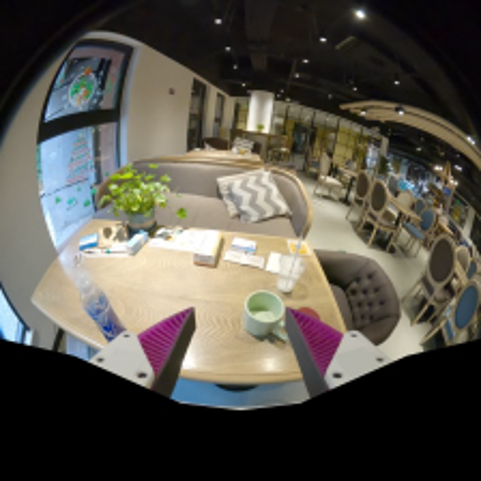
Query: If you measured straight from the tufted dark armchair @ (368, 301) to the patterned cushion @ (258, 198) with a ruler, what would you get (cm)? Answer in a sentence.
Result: The distance of the tufted dark armchair @ (368, 301) from the patterned cushion @ (258, 198) is about 105.3cm.
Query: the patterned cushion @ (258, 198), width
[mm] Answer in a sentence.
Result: The breadth of the patterned cushion @ (258, 198) is about 350mm.
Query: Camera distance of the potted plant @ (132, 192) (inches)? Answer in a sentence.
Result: The range from the camera to the potted plant @ (132, 192) is 25.3in.
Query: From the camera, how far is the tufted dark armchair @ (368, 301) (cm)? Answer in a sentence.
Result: The tufted dark armchair @ (368, 301) is at a depth of 77.3cm.
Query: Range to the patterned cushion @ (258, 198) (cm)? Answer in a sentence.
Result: The patterned cushion @ (258, 198) sits 142.0cm from the camera.
